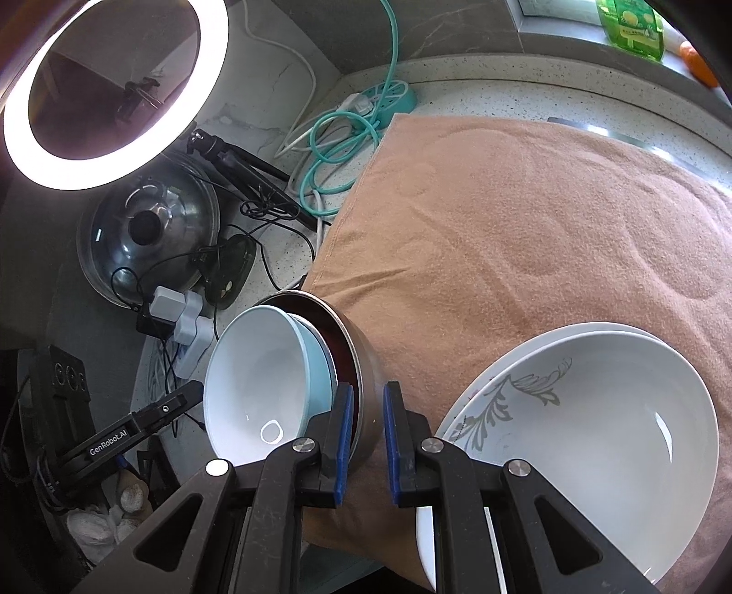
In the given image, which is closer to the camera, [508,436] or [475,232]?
[508,436]

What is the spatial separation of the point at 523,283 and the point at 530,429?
97mm

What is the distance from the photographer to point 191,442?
0.384 m

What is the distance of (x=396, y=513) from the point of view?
174 millimetres

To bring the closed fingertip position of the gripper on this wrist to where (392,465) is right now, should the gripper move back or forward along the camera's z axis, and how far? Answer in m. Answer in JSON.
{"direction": "back", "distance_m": 0.053}

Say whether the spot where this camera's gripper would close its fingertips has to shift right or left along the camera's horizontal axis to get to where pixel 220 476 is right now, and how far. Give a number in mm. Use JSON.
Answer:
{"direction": "left", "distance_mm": 41}

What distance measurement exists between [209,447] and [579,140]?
1.989 ft

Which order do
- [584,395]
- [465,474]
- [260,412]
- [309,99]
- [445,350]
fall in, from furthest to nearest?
[309,99] > [445,350] > [260,412] > [584,395] > [465,474]

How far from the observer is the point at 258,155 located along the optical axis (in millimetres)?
381

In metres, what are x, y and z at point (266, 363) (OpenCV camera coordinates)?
(-0.065, 0.030, 0.173)

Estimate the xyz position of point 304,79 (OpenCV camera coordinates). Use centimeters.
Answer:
(-11.3, -42.9, 36.4)

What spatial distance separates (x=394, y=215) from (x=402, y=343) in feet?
0.387

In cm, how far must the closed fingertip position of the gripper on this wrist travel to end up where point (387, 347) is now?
9.1

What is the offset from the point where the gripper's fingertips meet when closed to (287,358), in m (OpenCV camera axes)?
(-0.052, -0.011, 0.043)

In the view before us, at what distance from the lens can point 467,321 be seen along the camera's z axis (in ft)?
0.624

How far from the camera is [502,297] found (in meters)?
0.179

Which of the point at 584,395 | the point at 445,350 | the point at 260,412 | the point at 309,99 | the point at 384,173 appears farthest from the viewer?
the point at 309,99

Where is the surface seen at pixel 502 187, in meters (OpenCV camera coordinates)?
(0.113, -0.110, 0.200)

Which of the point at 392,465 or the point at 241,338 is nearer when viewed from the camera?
the point at 392,465

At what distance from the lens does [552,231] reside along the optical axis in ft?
0.559

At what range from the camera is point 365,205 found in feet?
0.872

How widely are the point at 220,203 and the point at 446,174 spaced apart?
45.3cm

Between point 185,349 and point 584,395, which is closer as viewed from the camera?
point 584,395

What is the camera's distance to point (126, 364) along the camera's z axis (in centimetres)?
49.1

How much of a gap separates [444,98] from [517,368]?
0.404 meters

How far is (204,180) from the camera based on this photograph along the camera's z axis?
1.406ft

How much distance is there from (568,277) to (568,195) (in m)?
0.074
